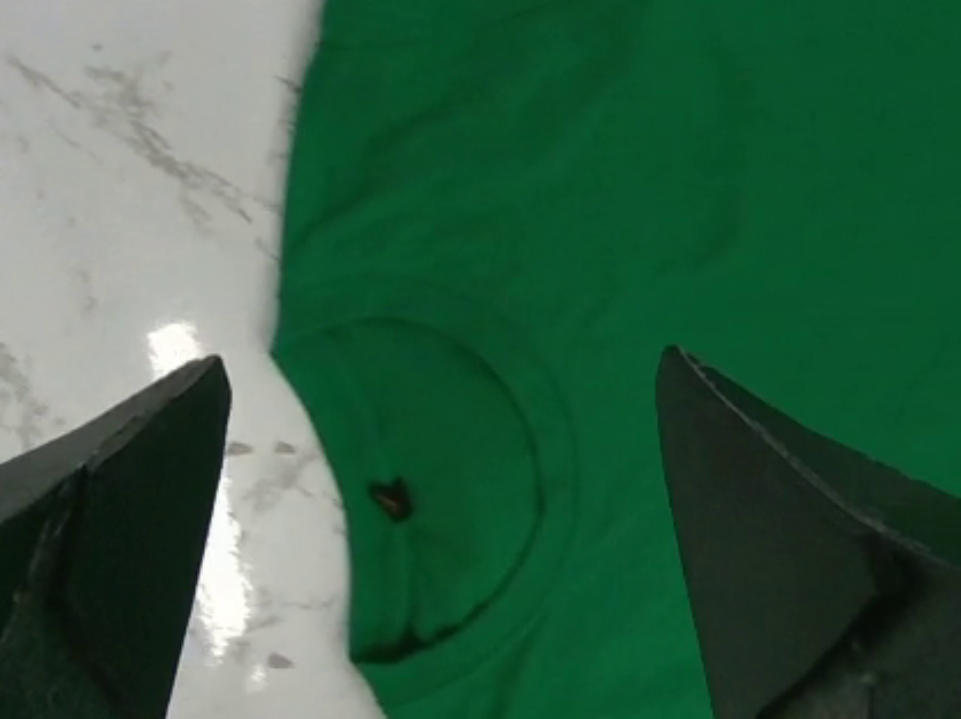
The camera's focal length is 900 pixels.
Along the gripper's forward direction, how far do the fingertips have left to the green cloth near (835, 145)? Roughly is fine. I'd say 0.21 m.
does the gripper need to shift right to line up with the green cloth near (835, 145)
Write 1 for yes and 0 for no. 1
